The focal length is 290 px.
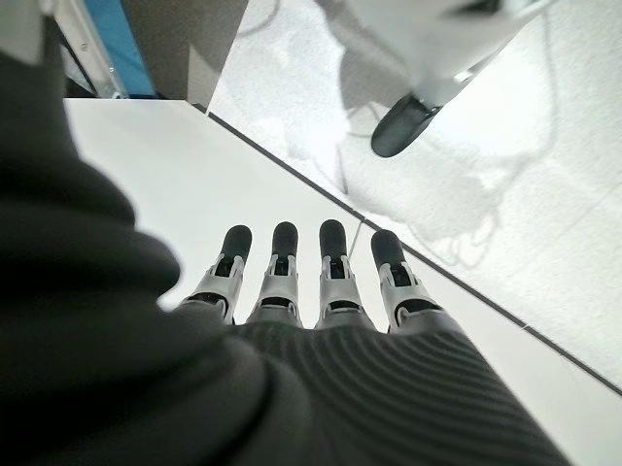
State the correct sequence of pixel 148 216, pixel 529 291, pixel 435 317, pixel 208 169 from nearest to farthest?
1. pixel 435 317
2. pixel 148 216
3. pixel 208 169
4. pixel 529 291

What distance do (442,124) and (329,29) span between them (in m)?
0.246

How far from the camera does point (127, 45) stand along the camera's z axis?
36.1cm

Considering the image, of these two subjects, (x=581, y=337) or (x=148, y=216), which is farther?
(x=581, y=337)

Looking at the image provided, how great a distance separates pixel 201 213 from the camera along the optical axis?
315mm

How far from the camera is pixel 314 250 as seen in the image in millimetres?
362

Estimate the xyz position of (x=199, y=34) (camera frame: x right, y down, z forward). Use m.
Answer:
(-0.158, -0.367, 0.527)

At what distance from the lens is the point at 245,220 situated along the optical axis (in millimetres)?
343

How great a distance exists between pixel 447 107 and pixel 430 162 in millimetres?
89

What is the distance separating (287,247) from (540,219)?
1.771ft

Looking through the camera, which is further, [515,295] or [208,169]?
[515,295]

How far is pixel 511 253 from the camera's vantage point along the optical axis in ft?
1.672

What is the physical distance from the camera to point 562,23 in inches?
14.95

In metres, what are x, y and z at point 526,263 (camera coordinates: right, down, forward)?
(0.424, 0.051, 0.507)

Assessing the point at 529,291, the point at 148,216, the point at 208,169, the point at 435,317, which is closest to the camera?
the point at 435,317

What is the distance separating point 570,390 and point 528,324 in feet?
0.557

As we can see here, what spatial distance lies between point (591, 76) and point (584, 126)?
69 mm

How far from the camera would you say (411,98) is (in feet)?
1.481

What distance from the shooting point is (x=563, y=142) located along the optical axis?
1.410 ft

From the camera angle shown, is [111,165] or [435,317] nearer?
[435,317]

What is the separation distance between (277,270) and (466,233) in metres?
0.517

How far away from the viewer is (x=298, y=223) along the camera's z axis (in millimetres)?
397

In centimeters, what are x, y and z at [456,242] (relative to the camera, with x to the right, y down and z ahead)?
(31.5, 1.4, 53.5)
